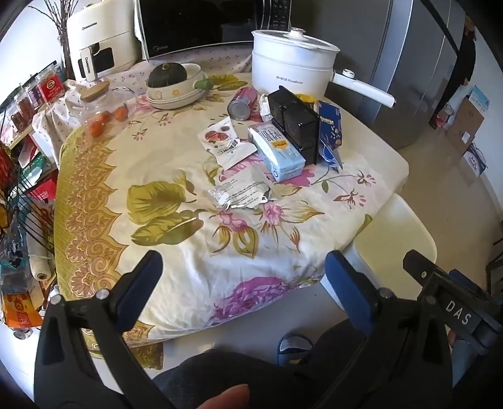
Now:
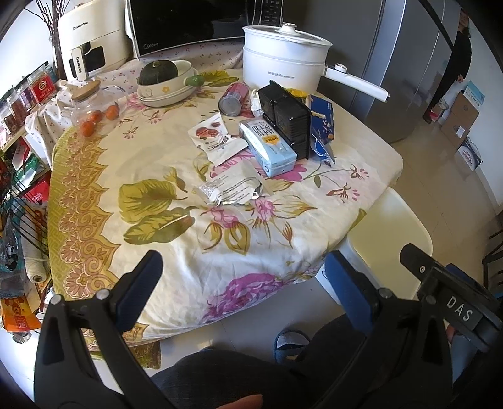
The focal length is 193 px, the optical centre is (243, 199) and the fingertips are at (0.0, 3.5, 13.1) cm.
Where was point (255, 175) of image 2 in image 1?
[263, 180]
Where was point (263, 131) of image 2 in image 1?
[272, 136]
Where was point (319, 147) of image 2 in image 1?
[327, 152]
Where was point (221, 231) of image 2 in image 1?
[230, 235]
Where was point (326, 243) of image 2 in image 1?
[332, 249]
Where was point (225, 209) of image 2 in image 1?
[234, 212]
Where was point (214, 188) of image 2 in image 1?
[223, 191]
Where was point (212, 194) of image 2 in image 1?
[222, 197]
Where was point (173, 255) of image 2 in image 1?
[182, 258]
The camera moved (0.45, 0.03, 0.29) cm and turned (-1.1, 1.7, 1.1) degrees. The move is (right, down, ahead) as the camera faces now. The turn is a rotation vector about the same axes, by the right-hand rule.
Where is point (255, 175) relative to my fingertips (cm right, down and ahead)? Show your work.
Same point in image 1: (263, 180)
Lens distortion: small
With the camera's turn undone = (263, 180) rotated by (1.1, -1.7, -1.1) degrees = (257, 176)
Shift in x = 257 - 255 = 2 px, too small to triangulate
Estimated depth ≈ 28.9 cm
Right of the camera = (x - centre x) × depth / focal length = (255 - 243) × 28.9 / 193 = 1.8 cm
Down from the camera = (y - centre y) × depth / focal length = (175 - 199) × 28.9 / 193 = -3.6 cm
Offset = (right, down, depth) - fingertips = (1.8, -3.6, 28.9) - (0.0, 3.5, 13.1) = (1.8, -7.1, 15.8) cm
Between the fingers? no
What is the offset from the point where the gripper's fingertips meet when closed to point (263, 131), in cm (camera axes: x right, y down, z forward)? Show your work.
Same point in image 1: (272, 136)
Lens distortion: small
With the camera's turn undone = (272, 136) rotated by (1.1, -1.7, -1.1) degrees = (265, 132)
Shift in x = 265 - 263 = 2 px, too small to triangulate
Estimated depth ≈ 30.6 cm
Right of the camera ≈ 3.3 cm
Down from the camera ≈ -11.4 cm
Offset = (right, down, depth) - fingertips = (3.3, -11.4, 30.6) - (0.0, 3.5, 13.1) = (3.3, -14.9, 17.5) cm
Between the fingers? no
